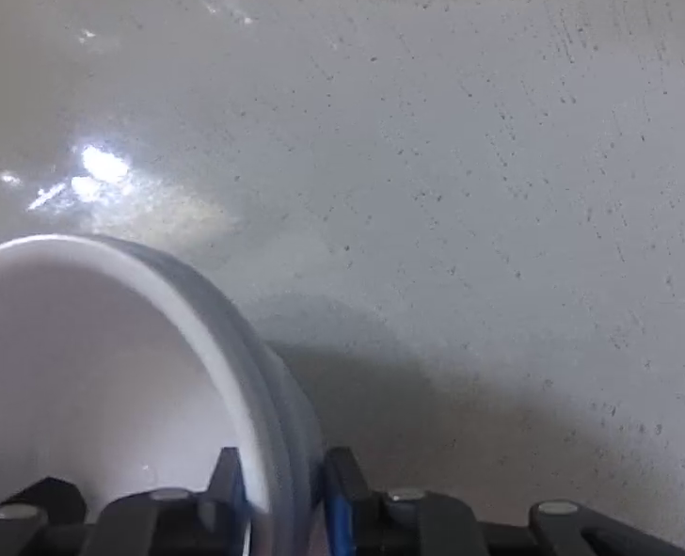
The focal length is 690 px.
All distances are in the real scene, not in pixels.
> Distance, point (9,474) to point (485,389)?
13.5 centimetres
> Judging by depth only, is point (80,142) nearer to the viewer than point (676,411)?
No
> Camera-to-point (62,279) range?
15.4 centimetres
